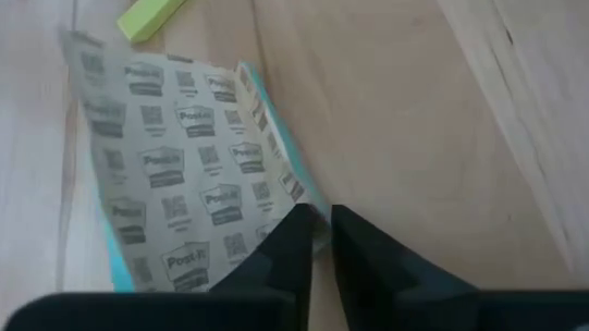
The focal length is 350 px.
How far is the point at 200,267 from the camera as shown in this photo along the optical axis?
0.099 meters

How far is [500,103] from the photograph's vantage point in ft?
0.349

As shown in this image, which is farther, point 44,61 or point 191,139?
point 44,61

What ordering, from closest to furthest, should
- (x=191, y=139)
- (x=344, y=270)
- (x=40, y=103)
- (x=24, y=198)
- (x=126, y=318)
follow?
(x=126, y=318) → (x=344, y=270) → (x=191, y=139) → (x=24, y=198) → (x=40, y=103)

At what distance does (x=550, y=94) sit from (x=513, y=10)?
0.103 feet

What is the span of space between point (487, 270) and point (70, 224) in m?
0.172

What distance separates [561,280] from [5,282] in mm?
226

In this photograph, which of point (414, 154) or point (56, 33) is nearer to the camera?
point (414, 154)

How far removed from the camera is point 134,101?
0.345ft

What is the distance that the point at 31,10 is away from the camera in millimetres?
244

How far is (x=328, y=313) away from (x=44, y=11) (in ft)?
0.881

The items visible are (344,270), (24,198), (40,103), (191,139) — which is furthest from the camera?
(40,103)

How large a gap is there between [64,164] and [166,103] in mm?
105

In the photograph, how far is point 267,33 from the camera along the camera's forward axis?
0.494ft

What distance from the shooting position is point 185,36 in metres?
0.171

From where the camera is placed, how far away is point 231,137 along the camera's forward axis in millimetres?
119

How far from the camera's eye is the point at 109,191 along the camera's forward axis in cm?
9.3

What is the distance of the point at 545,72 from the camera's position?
0.341ft

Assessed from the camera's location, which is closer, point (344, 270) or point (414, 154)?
point (344, 270)

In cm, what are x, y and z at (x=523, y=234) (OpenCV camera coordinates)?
(6.1, 1.9, 9.5)

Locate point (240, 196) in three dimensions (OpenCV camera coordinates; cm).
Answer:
(-1.7, 1.0, 11.2)

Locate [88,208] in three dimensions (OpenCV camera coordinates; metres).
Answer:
(-0.096, 0.020, 0.163)
